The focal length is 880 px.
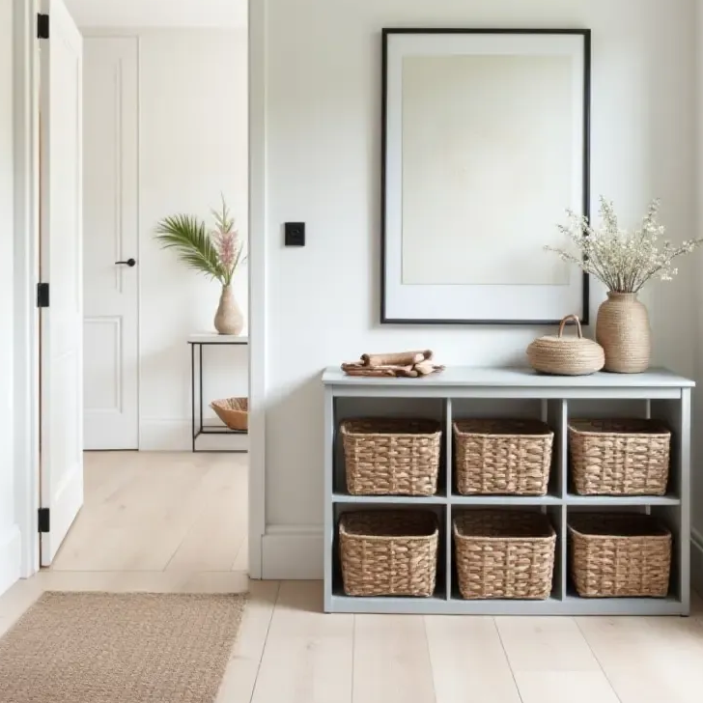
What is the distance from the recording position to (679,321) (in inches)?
121

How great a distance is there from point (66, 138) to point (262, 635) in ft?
6.82

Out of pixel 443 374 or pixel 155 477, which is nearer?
pixel 443 374

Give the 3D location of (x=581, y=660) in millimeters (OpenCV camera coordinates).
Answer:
(642, 861, 2517)

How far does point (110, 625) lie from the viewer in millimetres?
2730

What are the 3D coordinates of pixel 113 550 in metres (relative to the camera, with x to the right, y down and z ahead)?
(-0.92, 0.77, 3.46)

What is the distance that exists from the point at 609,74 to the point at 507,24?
1.31 ft

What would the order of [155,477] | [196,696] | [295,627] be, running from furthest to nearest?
[155,477]
[295,627]
[196,696]

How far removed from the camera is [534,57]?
300 cm

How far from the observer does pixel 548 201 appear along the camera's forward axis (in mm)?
3049

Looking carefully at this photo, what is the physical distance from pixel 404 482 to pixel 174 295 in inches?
115

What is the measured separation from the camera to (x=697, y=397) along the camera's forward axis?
3.05m

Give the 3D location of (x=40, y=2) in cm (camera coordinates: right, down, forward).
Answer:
(-112, -126, 309)

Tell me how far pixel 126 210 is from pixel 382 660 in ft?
11.8

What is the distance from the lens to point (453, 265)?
307cm

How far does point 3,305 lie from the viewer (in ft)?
9.80

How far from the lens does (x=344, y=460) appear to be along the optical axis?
3.09 metres

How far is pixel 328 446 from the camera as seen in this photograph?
2830 mm

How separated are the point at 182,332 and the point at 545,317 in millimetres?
2862

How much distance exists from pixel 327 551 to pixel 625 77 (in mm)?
1903

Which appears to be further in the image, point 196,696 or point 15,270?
point 15,270

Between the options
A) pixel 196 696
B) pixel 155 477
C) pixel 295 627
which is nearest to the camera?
pixel 196 696
